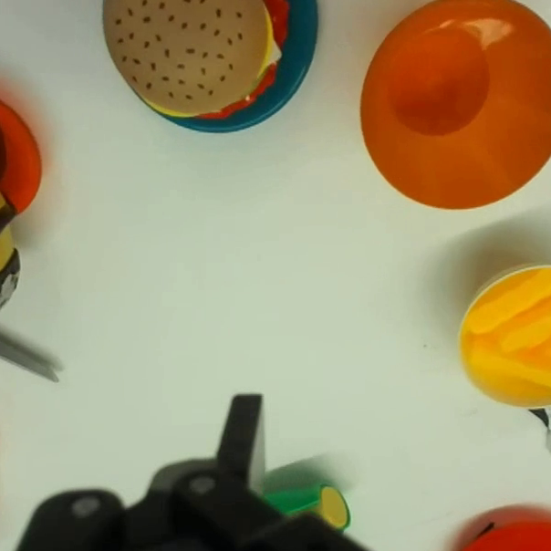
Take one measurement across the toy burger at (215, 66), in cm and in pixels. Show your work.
Actual size ≈ 8.8 cm
Opposite edges: (116, 66), (308, 66)
Size in the image = 308 − 116 = 192 px
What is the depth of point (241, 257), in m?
0.366
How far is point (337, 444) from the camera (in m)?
0.422
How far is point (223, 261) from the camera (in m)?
0.368
